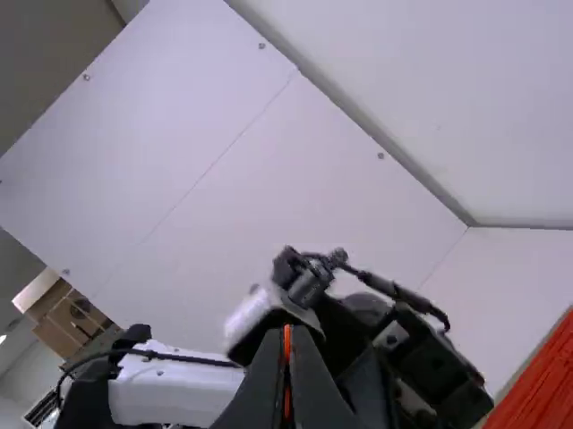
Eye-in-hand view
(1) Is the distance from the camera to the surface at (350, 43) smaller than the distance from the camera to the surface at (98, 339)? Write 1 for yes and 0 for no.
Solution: 1
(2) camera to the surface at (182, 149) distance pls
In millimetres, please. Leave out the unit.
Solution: 851
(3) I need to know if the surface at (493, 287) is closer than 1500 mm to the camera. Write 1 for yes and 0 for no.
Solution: 1
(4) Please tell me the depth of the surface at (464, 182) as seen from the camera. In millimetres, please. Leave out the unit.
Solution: 819
